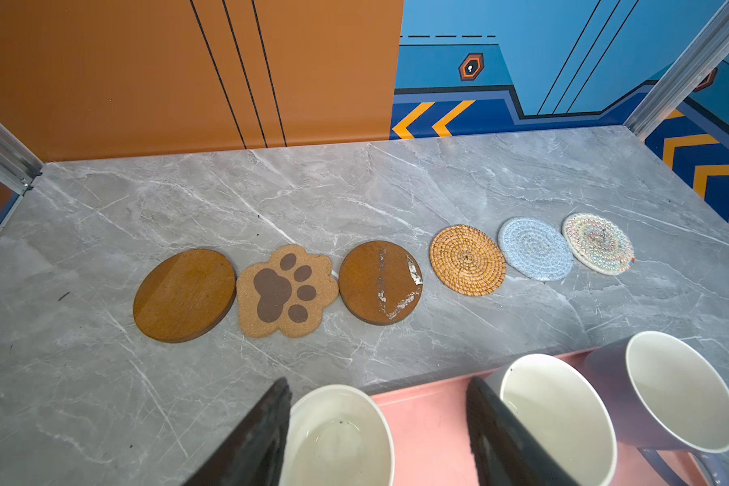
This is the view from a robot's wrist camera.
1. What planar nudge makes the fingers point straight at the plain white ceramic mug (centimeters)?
left: 3.9 and down: 19.3
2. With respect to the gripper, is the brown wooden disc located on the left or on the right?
left
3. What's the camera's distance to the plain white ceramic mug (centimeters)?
26.5
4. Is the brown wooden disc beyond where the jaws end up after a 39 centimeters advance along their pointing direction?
no
